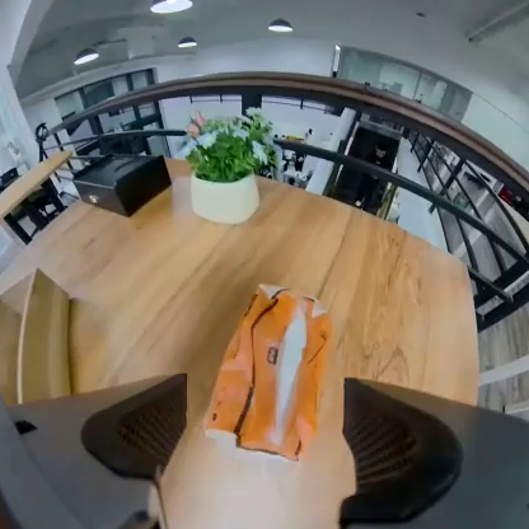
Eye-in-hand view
width of the orange packet at column 272, row 369 in scene (centimeters) ... 9.2
